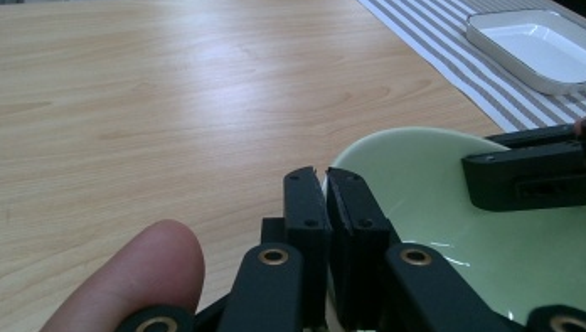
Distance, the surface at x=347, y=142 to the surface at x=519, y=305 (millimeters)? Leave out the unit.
169
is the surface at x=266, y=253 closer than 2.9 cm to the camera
no
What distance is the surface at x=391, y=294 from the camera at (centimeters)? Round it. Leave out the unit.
7
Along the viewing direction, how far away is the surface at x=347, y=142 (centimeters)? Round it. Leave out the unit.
30
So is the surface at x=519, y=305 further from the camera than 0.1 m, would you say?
yes
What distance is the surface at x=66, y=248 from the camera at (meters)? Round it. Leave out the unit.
0.21
